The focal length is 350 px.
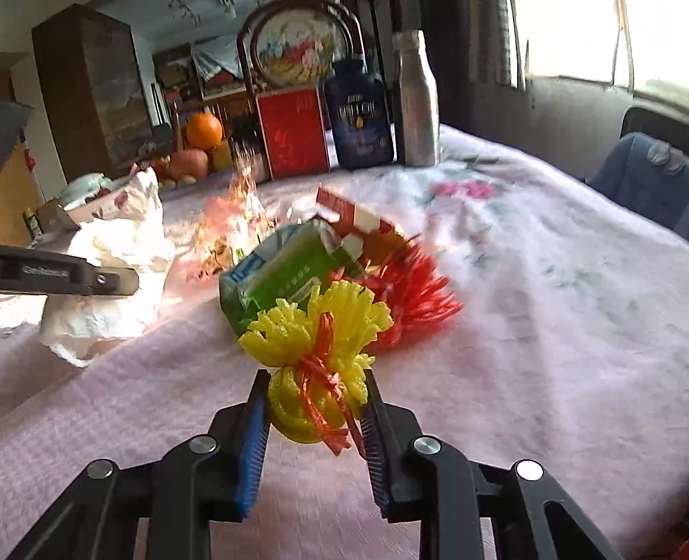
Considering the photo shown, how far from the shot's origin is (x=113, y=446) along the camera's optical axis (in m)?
0.14

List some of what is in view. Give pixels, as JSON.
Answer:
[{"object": "blue chair", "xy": [657, 180]}]

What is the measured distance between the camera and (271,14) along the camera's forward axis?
0.55m

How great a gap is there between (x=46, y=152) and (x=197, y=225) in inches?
98.44

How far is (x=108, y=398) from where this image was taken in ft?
0.55

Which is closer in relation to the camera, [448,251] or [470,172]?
[448,251]

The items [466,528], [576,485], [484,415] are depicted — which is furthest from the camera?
[484,415]

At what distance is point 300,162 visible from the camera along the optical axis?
0.52 m

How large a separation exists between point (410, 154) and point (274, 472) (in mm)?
483

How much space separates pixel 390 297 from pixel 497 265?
0.11 meters

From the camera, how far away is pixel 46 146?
5.468 feet

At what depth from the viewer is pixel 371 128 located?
480 millimetres

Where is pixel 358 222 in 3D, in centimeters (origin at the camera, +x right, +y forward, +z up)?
(1.1, 27.4, 4.6)

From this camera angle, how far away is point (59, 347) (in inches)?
5.95

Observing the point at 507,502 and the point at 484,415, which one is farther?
the point at 484,415

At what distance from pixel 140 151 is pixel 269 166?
2692 mm

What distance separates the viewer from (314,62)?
2.041 ft

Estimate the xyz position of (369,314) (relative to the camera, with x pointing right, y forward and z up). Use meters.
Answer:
(0.008, 0.113, -0.011)
